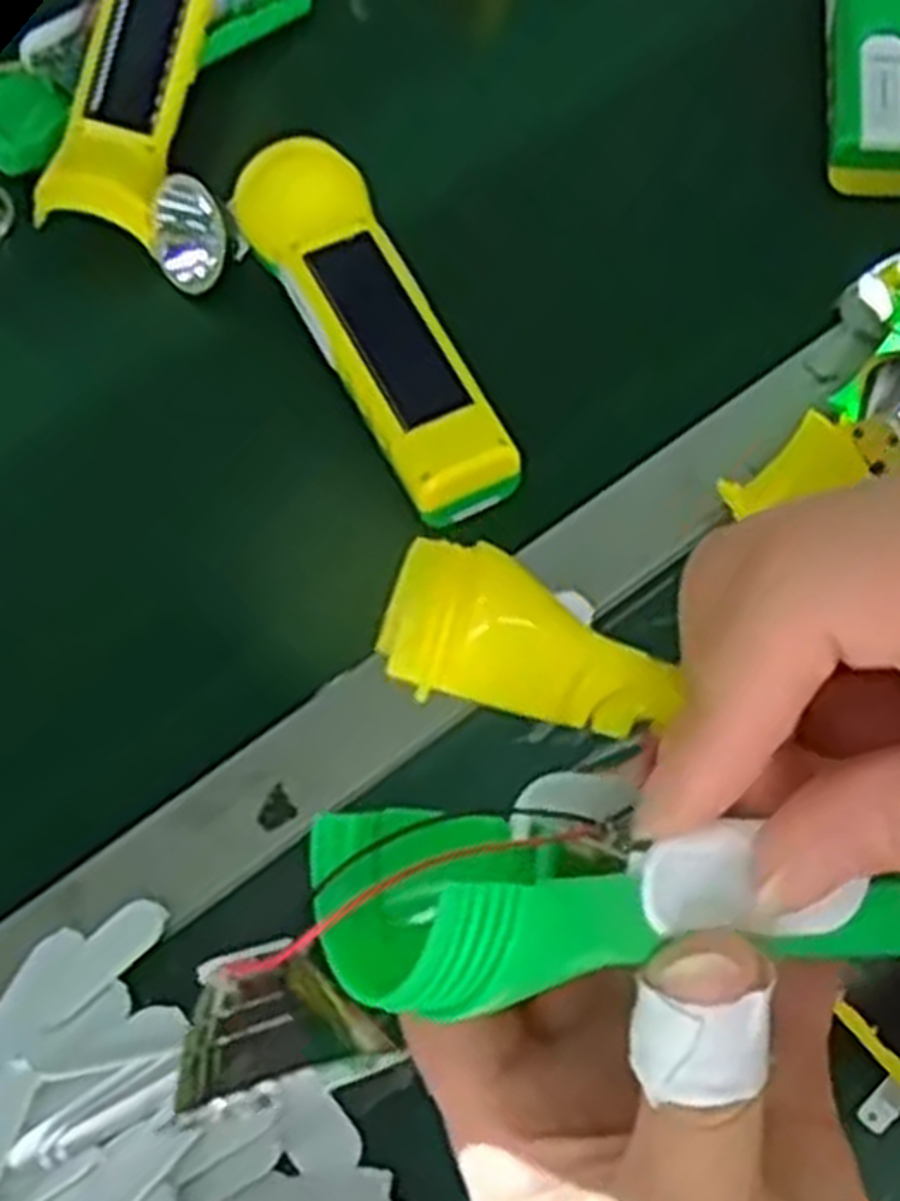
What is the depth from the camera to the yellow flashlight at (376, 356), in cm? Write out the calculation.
Edge pixels: (265, 146), (492, 506)
Physical size across the view ≈ 16.4 cm
Size in pixels = sqrt((492 - 265)^2 + (506 - 146)^2) = 426 px
Focal length ≈ 1280 px
Depth = focal length * physical size / size in pixels = 1280 * 16.4 / 426 = 49.3 cm
